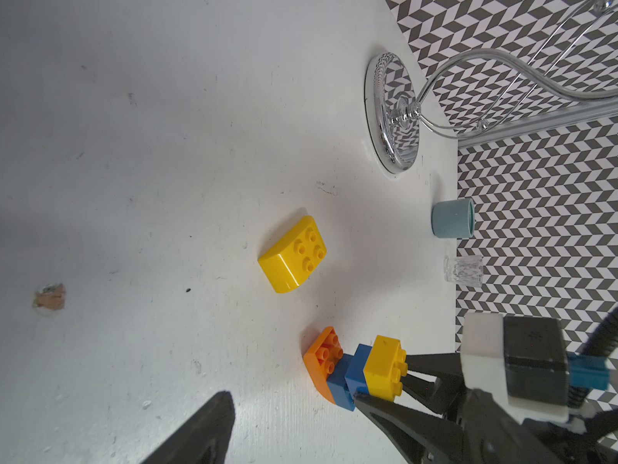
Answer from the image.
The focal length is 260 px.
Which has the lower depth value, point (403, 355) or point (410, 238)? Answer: point (403, 355)
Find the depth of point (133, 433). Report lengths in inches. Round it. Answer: 6
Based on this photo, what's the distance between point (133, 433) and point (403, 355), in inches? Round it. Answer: 7
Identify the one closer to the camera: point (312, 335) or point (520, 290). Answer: point (312, 335)
